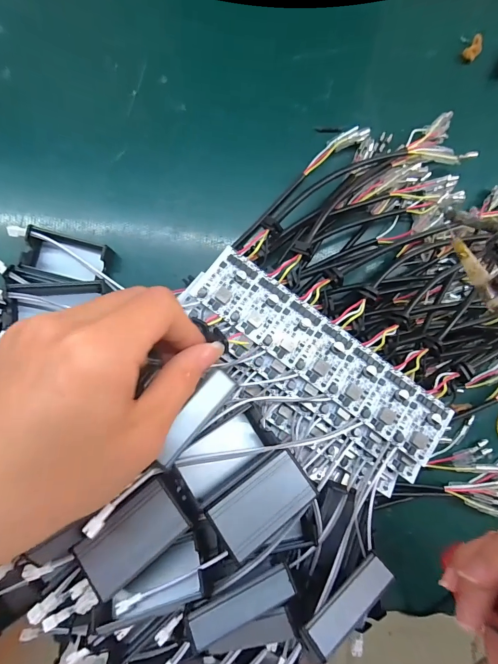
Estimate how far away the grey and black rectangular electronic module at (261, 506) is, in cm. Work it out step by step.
Endpoints: (222, 540), (304, 472)
True size ≈ 5.5 cm
Size in the image = √((304 − 222)² + (540 − 472)²) = 107 px
Focal length ≈ 340 px
Distance = focal length × true size / size in the image = 340 × 5.5 / 107 = 17.5 cm
